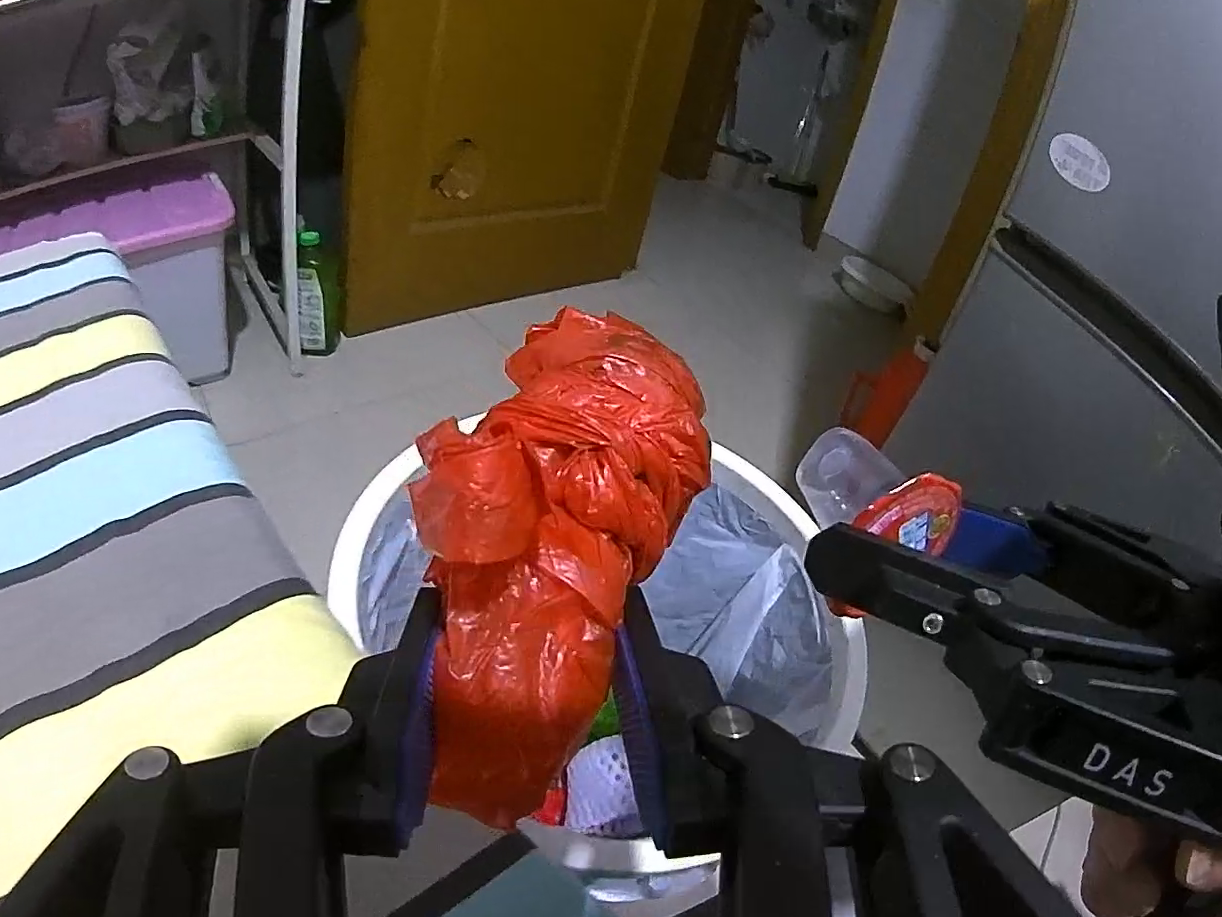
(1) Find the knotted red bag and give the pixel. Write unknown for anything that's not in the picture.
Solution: column 549, row 566
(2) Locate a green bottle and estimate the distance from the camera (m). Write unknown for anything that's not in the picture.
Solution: column 317, row 288, 1.029 m
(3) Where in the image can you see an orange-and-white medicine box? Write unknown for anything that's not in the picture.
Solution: unknown
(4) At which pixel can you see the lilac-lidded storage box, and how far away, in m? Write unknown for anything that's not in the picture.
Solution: column 138, row 224, 0.775 m
